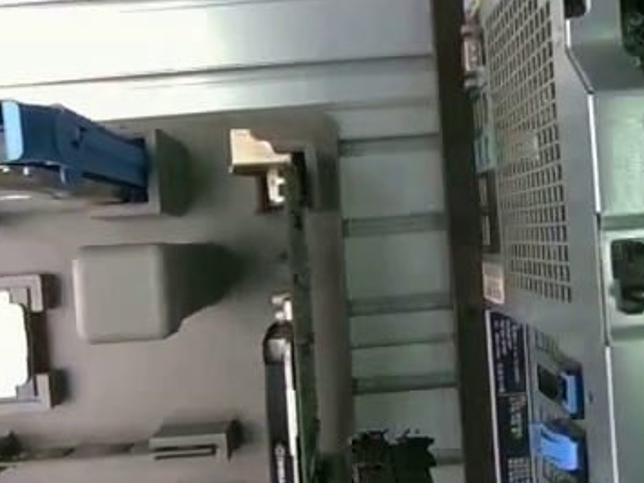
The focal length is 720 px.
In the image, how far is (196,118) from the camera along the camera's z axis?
0.355 meters

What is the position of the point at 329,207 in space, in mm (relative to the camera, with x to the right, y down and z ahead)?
(4, -16, 353)

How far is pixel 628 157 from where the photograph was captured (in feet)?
0.611

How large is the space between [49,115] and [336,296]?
0.598 feet

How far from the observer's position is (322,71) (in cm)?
35.6

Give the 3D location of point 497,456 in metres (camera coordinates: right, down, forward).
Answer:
(0.085, 0.104, 0.339)

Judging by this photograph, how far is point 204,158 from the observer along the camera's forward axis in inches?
13.95

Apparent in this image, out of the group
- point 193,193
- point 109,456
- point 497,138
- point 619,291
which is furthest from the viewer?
point 193,193

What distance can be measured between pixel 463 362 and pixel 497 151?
0.348 ft

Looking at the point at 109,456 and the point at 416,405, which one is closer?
the point at 109,456

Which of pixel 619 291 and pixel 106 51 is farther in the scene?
pixel 106 51

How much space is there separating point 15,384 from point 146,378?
0.060 metres

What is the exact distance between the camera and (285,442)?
10.94 inches

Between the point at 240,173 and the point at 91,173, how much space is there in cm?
5.1

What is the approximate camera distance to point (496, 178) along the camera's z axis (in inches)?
11.85

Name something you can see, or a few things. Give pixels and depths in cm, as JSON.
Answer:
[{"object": "gpu", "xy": [294, 356], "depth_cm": 27.5}]

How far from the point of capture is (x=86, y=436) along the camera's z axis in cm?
35.3

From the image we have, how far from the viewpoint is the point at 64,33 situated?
0.361m
